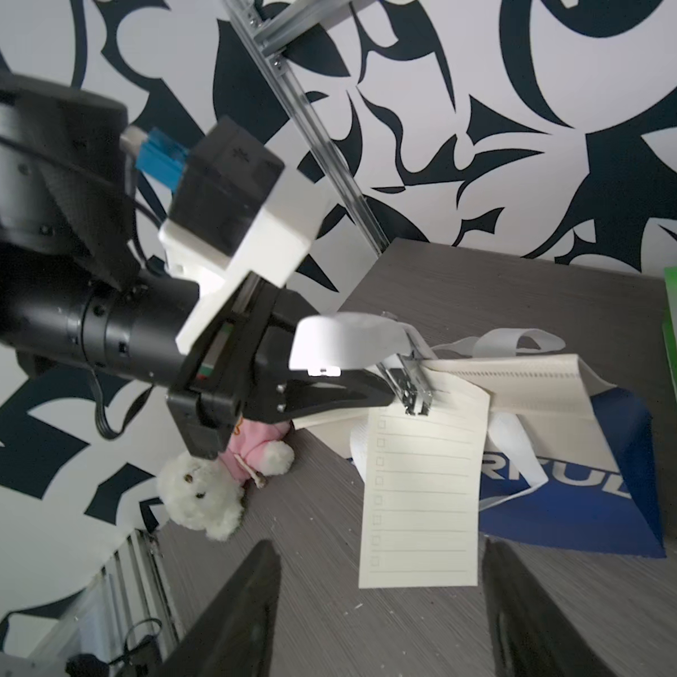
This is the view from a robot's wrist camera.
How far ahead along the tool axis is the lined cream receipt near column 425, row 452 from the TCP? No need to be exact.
11 cm
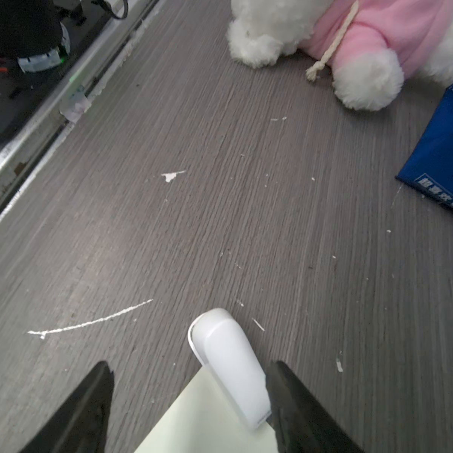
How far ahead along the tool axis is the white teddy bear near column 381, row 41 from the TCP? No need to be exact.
20 cm
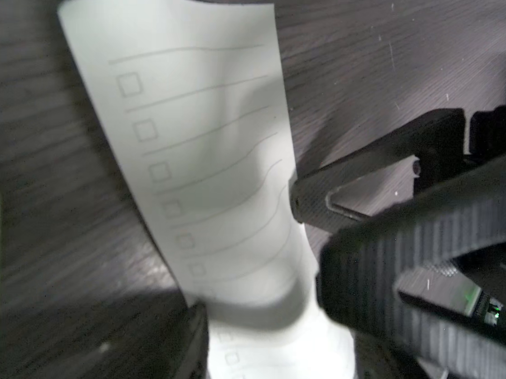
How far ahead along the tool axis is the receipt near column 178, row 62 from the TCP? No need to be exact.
2 cm
